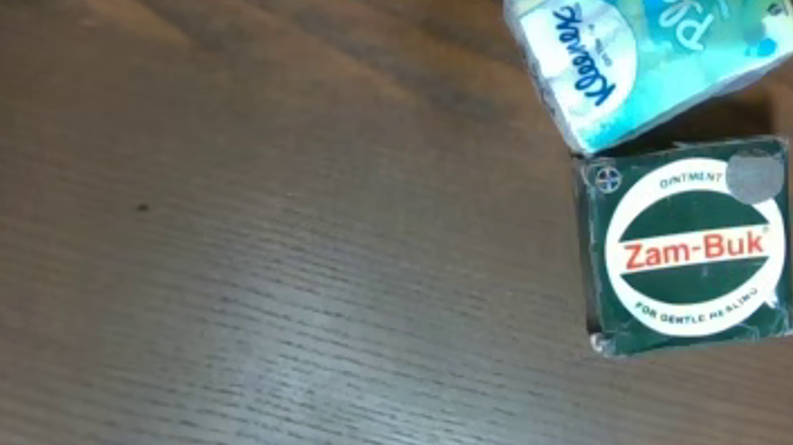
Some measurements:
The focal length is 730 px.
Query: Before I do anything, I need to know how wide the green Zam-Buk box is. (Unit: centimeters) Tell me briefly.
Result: The width of the green Zam-Buk box is 6.3 centimeters.
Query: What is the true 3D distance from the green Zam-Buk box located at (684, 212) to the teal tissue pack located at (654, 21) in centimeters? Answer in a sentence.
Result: The distance separating the green Zam-Buk box located at (684, 212) and the teal tissue pack located at (654, 21) is roughly 5.7 centimeters.
